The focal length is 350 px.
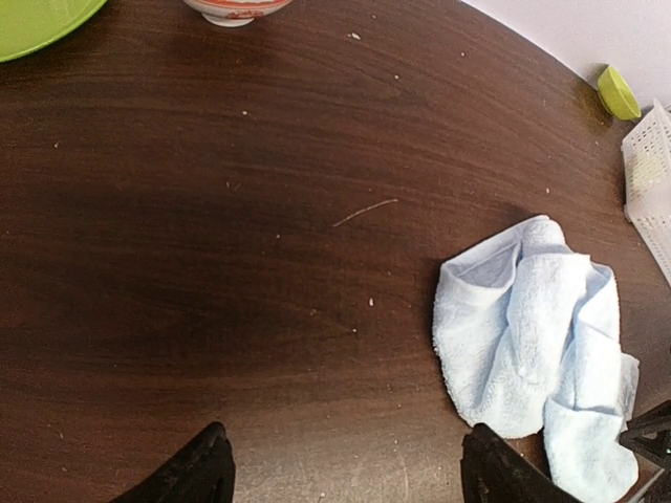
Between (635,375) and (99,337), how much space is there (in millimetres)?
558

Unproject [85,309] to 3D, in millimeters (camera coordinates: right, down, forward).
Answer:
(-142, 26, 156)

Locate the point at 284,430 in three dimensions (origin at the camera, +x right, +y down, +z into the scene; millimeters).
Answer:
(-34, 96, 184)

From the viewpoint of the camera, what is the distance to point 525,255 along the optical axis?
0.833 feet

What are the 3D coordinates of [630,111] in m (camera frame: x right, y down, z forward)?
(0.511, -0.269, 0.447)

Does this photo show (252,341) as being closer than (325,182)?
Yes

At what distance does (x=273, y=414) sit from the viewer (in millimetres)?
184

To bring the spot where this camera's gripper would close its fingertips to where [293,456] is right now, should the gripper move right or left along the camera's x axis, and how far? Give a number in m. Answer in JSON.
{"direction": "left", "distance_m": 0.031}

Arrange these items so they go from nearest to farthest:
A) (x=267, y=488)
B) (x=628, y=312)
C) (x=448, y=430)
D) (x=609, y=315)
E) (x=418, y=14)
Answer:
(x=267, y=488) → (x=448, y=430) → (x=609, y=315) → (x=418, y=14) → (x=628, y=312)

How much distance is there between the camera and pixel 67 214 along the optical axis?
0.530 feet

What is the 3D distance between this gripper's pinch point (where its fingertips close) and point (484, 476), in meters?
0.040

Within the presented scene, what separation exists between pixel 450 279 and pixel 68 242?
0.777ft

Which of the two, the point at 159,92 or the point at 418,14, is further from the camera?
the point at 418,14

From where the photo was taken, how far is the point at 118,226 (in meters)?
0.173

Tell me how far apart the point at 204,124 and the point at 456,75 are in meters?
0.256

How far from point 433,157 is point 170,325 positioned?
0.749 ft

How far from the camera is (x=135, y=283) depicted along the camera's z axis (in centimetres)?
17.1

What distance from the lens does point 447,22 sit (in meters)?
0.344

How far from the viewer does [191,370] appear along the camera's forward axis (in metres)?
0.173

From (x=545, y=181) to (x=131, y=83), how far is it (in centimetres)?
39.4

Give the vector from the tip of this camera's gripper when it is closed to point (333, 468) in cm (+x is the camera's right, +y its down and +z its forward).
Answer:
(-0.8, 7.2, 9.5)

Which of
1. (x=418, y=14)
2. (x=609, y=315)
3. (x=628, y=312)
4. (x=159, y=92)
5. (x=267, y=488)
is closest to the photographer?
(x=267, y=488)

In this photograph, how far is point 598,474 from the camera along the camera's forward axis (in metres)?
0.232

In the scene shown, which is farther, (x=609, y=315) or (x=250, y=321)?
(x=609, y=315)

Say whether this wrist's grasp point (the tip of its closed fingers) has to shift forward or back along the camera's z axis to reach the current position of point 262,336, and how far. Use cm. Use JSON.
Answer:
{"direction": "forward", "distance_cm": 9.9}

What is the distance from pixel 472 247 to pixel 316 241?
0.127m

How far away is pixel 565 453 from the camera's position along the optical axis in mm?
235
